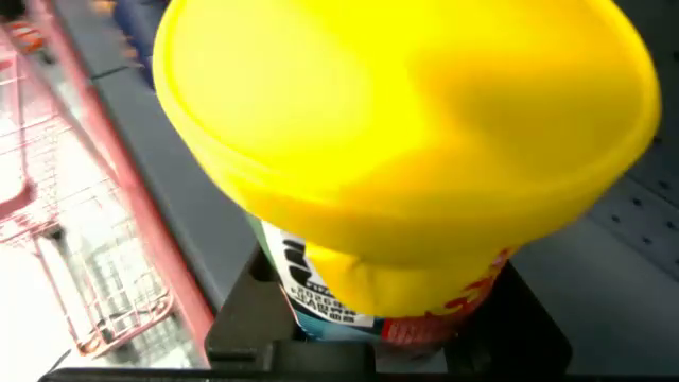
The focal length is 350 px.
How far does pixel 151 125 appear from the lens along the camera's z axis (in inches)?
12.99

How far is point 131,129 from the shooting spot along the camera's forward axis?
1.066ft

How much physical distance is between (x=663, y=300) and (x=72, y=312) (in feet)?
4.778

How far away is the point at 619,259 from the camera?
0.268m

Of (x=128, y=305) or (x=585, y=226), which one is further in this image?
(x=128, y=305)

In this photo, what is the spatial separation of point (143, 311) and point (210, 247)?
1.083m

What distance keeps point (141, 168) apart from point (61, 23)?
280mm

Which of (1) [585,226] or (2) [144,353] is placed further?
(2) [144,353]

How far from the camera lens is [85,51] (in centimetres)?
39.4

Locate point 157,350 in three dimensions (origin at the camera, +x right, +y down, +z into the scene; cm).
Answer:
(-58.5, 51.3, 112.4)

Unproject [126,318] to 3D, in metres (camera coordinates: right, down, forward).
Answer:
(-0.686, 0.412, 1.128)

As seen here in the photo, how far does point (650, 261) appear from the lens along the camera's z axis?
26.5 centimetres

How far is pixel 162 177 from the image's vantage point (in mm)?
296

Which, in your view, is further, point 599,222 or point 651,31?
point 599,222

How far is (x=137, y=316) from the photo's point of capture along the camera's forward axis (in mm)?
1129

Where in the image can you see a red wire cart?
(73, 264)

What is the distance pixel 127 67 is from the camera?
1.255 ft

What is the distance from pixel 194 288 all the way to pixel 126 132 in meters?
0.173
